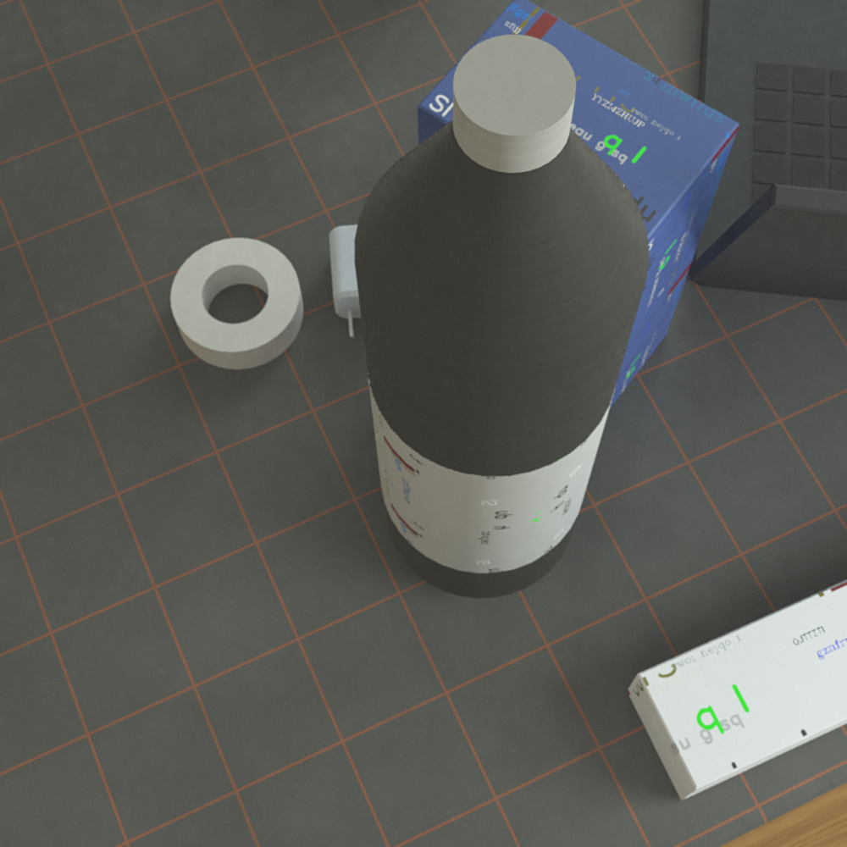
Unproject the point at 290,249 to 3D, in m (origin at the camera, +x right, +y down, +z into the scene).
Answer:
(-0.067, -0.087, 0.666)

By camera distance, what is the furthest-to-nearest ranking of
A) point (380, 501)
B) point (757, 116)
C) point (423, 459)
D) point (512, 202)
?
point (757, 116) → point (380, 501) → point (423, 459) → point (512, 202)

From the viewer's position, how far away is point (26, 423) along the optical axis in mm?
632

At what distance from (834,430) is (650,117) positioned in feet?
0.689

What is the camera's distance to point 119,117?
698 millimetres

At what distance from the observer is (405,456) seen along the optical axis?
47.0 centimetres

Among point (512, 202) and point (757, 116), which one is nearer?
point (512, 202)

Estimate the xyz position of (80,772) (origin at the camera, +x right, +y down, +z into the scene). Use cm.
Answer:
(-14.6, 14.8, 56.9)

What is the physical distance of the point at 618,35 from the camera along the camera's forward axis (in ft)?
2.345

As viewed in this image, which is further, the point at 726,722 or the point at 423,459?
the point at 726,722

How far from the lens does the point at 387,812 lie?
561 millimetres

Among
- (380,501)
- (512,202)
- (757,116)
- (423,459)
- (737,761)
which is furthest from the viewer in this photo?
(757,116)

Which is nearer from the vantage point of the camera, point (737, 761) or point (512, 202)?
point (512, 202)

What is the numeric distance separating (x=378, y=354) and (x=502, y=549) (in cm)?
14.3

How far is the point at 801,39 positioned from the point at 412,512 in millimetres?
356

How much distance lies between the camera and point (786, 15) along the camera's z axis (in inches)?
27.70

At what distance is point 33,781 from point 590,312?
340 mm

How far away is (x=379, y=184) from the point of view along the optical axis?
15.78 inches

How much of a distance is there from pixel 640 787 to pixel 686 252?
0.739 feet

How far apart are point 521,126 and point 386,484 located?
0.770ft

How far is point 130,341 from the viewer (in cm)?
64.8

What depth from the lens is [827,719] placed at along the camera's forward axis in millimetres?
538

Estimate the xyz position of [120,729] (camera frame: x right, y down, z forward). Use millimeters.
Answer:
(-130, 132, 575)
